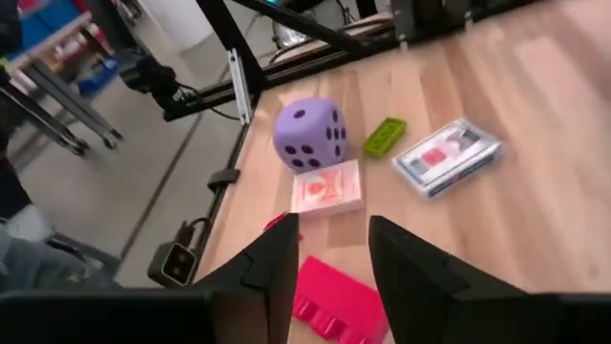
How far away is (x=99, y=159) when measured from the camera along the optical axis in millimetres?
3055

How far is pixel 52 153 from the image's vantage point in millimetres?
3404

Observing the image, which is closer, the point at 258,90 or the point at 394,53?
the point at 394,53

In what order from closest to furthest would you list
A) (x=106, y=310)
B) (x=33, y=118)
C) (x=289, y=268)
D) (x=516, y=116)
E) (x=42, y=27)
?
(x=106, y=310) → (x=289, y=268) → (x=516, y=116) → (x=42, y=27) → (x=33, y=118)

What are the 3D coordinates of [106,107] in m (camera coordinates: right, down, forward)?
(-2.267, -0.747, 3.502)

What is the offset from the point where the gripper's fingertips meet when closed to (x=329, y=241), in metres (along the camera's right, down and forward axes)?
(0.017, 0.061, 0.252)

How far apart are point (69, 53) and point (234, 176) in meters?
3.955

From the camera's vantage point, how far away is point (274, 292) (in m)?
0.062

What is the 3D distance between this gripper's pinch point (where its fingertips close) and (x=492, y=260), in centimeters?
23.7

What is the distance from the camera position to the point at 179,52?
13.913 ft

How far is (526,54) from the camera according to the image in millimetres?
430

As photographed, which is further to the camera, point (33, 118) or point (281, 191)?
point (33, 118)

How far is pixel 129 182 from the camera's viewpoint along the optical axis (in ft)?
8.156

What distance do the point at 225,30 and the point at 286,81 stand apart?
0.156 metres

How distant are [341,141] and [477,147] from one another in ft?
0.552

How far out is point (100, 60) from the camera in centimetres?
359.2

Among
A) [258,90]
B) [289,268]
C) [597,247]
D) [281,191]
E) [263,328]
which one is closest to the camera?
[263,328]

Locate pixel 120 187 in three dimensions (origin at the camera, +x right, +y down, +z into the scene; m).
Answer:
(-1.490, 0.117, 2.484)

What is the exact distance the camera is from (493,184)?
1.063 feet

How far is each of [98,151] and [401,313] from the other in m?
3.797

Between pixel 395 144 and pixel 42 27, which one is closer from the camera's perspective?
pixel 395 144

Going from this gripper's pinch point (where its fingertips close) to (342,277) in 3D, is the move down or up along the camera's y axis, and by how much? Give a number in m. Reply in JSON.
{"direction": "down", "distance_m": 0.079}

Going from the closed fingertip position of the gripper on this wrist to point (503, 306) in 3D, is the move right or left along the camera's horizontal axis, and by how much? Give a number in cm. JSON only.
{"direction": "right", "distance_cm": 1.8}

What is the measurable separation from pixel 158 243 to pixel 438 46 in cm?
182.3

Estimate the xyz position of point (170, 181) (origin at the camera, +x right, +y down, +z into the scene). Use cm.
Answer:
(-98.1, 5.7, 224.4)

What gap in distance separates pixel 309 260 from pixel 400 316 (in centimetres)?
24.5

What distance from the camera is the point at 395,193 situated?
1.203 feet
